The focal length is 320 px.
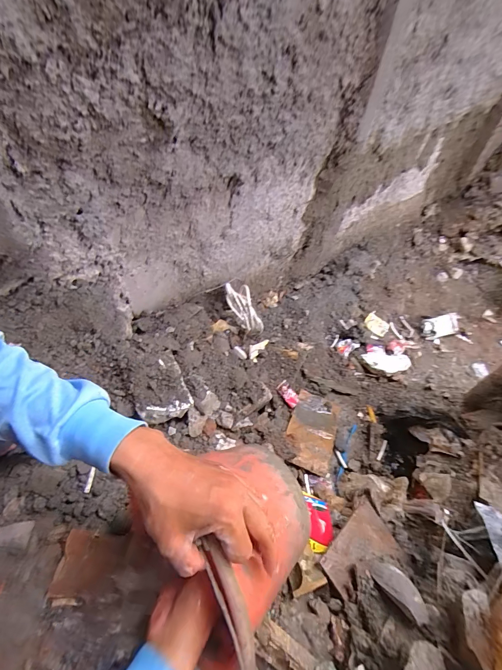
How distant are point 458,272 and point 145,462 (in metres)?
1.728

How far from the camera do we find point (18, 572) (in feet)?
1.443

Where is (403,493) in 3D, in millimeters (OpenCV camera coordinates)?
(362, 378, 769)

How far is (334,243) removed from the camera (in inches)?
52.39

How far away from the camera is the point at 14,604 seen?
0.417m

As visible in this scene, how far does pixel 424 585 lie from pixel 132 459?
2.012 ft

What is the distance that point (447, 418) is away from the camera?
822mm

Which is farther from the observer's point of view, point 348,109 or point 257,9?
point 348,109

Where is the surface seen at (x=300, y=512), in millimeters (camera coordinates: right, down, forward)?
(62, 222, 404)

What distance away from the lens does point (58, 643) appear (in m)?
0.394

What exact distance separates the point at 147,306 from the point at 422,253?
4.381ft

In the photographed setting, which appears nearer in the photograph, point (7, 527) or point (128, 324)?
point (7, 527)

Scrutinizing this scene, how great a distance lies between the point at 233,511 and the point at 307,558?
1.453 ft

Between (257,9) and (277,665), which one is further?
(257,9)

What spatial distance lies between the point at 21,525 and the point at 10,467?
0.290 ft

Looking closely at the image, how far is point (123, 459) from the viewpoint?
0.285 metres

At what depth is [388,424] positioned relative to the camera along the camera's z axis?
0.955 m

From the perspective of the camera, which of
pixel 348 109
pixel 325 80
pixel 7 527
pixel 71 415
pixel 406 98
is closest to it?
pixel 71 415

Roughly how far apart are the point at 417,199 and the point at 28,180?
5.082 ft

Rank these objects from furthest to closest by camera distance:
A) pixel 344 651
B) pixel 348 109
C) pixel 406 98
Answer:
pixel 406 98 > pixel 348 109 > pixel 344 651

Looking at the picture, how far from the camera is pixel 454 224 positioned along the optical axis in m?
1.599

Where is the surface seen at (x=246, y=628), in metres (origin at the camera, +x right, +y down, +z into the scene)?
(-0.004, 0.262, 0.289)

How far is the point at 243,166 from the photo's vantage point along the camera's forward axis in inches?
31.60
